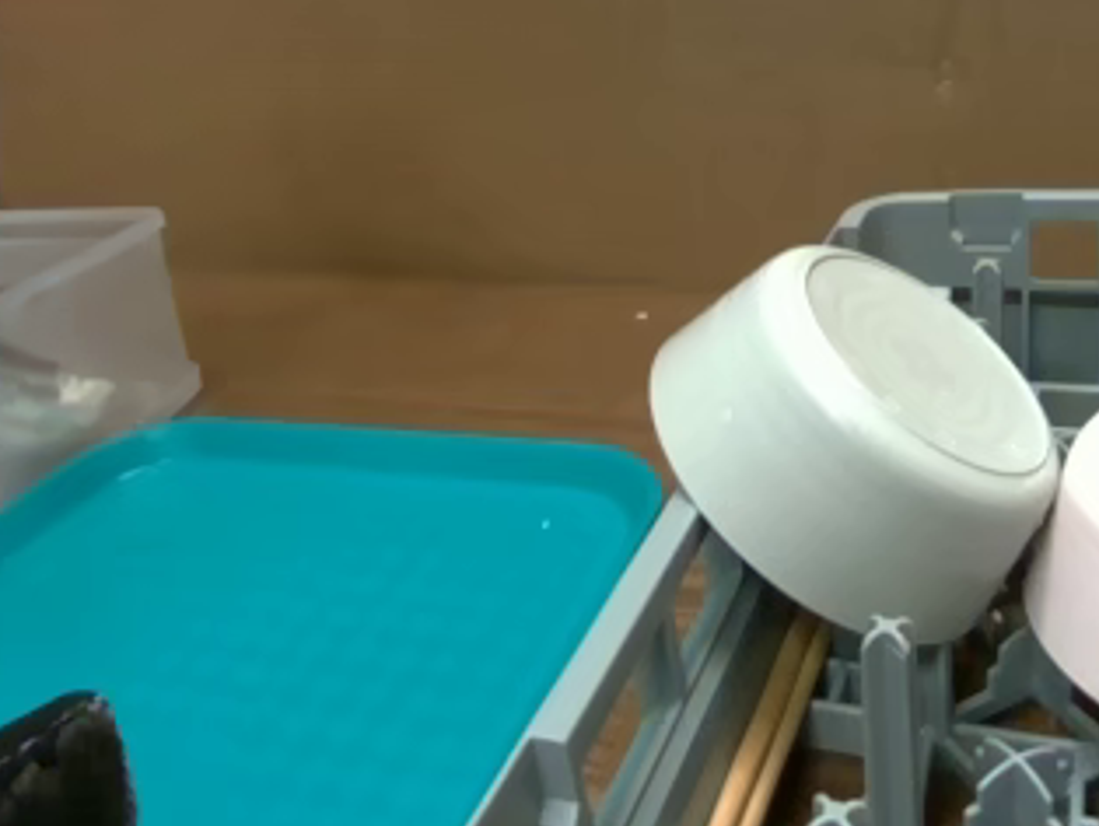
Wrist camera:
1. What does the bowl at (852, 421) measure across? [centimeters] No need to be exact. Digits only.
10
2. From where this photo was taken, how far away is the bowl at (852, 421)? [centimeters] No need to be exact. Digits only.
27
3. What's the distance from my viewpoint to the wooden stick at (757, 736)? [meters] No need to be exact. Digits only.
0.30
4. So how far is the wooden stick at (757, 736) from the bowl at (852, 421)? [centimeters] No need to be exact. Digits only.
10
